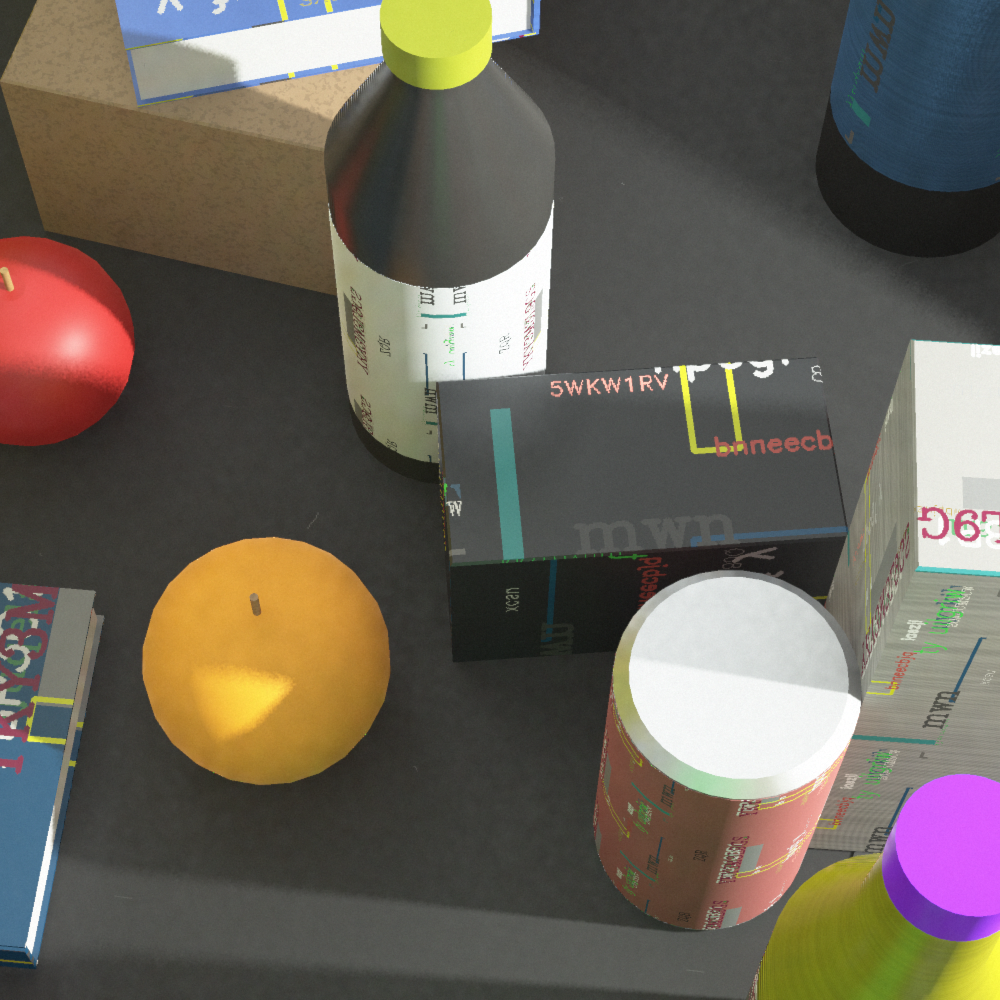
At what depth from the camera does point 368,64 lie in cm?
72.0

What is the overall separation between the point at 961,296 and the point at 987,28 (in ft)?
0.415

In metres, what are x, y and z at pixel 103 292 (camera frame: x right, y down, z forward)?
(-0.130, -0.068, 0.717)

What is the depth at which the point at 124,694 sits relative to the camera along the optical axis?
2.320ft

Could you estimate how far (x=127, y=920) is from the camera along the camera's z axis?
2.205 feet

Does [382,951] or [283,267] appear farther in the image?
[283,267]

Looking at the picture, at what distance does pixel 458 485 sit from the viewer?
662 mm

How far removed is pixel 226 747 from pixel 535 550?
0.108 meters

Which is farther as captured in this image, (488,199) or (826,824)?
(826,824)

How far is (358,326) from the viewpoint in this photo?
0.679m

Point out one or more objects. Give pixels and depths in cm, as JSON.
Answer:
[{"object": "can", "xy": [721, 745], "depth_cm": 57.0}, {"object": "bottle", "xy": [436, 226], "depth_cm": 61.7}]

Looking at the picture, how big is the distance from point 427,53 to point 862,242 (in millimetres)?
264

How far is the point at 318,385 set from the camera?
76.2cm

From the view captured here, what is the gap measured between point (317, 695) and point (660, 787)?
0.117 meters

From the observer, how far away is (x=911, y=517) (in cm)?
52.0

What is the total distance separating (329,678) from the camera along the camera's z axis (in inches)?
25.39

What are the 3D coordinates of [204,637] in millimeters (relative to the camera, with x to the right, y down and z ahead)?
(-87, 40, 643)

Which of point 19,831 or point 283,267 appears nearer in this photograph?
point 19,831
